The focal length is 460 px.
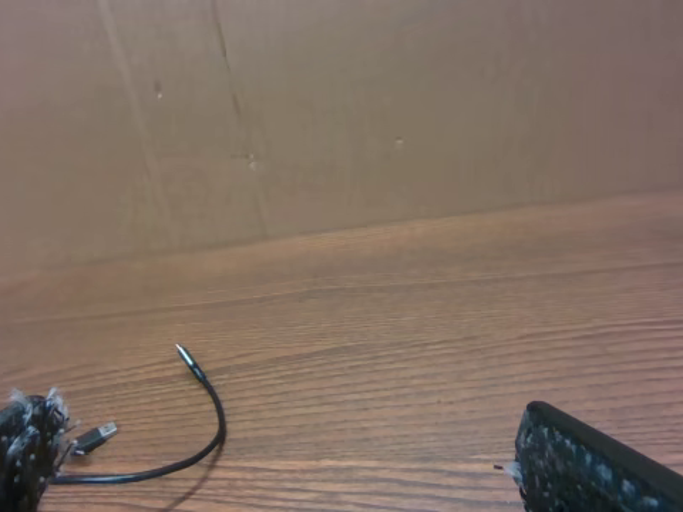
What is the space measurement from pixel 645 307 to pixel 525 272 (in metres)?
0.102

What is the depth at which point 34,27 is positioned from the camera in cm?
54.1

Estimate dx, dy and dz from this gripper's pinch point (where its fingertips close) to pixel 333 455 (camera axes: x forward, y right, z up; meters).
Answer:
(0.213, 0.004, -0.099)

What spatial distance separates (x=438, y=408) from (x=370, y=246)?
0.898ft

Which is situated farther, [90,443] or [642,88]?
[642,88]

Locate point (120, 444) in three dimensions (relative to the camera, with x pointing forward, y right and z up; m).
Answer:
(0.339, -0.170, -0.146)

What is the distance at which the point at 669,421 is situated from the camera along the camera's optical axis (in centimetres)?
30.0

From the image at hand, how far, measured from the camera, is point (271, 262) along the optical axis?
579 mm

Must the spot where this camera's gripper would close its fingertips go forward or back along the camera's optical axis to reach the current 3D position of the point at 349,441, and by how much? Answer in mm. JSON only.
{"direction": "forward", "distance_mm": 222}

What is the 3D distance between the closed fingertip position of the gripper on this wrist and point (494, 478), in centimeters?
23.0

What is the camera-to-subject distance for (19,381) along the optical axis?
429 millimetres

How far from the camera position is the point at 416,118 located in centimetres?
57.1

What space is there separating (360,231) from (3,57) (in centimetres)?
52.4

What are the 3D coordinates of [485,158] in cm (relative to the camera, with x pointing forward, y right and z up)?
(58.7, 17.6, 12.0)

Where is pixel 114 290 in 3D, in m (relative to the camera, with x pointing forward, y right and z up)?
(0.578, -0.298, -0.046)

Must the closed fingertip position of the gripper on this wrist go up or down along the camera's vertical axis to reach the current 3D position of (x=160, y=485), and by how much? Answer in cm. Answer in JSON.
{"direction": "down", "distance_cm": 12.2}

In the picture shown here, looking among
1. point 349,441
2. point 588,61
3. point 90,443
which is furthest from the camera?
point 588,61

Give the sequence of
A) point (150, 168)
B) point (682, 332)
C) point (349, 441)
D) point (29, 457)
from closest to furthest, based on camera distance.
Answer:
point (29, 457) → point (349, 441) → point (682, 332) → point (150, 168)

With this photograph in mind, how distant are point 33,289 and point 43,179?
0.161 m

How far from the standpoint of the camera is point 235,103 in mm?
572

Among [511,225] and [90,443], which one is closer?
[90,443]

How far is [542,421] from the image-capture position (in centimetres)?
9.1

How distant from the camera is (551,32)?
52.6 centimetres

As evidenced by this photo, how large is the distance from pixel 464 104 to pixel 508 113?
0.172ft

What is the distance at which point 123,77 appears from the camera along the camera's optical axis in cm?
56.4

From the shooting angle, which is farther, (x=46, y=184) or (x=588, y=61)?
(x=46, y=184)

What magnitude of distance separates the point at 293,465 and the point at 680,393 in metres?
0.254
